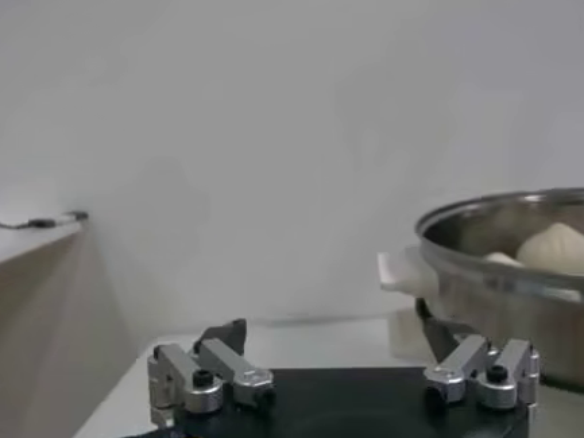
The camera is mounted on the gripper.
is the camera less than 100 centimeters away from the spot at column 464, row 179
Yes.

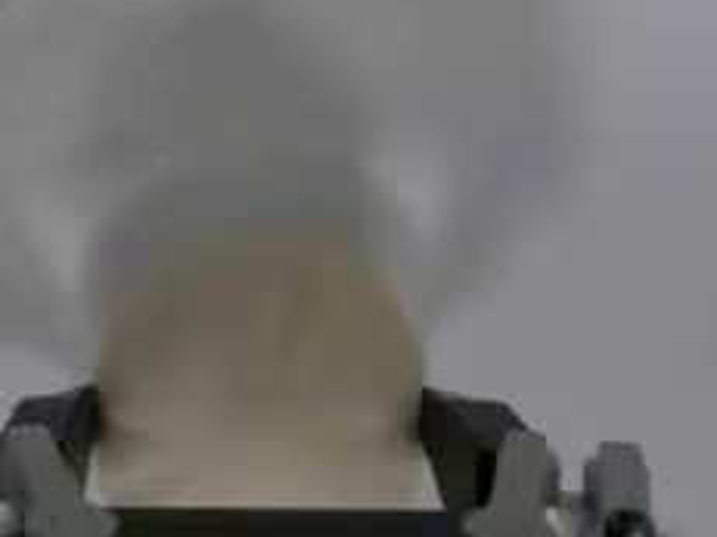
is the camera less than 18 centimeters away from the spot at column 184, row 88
No.

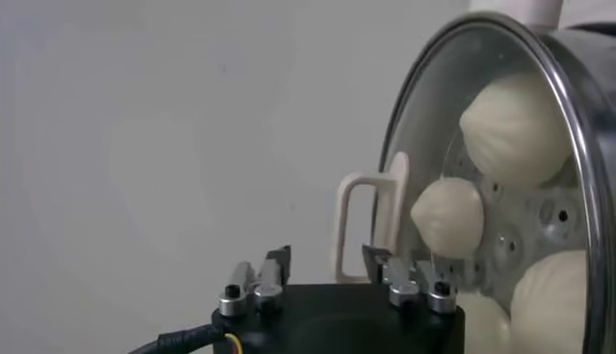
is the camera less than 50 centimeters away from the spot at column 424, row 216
Yes.

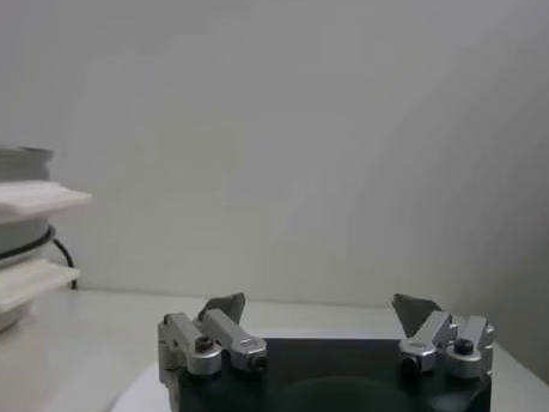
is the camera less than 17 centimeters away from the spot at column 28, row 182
No.

